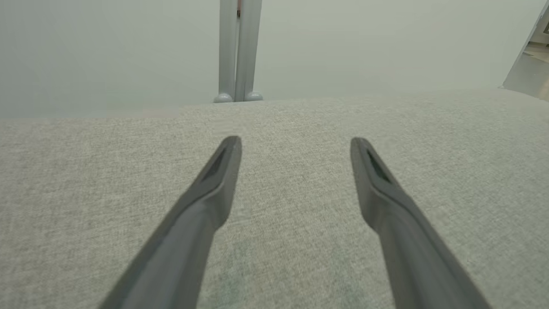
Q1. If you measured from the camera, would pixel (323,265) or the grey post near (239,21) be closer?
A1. It's pixel (323,265).

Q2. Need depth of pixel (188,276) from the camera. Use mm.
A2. Maybe 67 mm.

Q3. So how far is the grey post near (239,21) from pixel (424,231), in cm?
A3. Close to 51.9 cm.

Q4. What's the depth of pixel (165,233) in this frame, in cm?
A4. Estimated at 6.8 cm.

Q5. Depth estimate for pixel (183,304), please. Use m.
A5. 0.064 m from the camera.

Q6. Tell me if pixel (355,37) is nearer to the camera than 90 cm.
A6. Yes

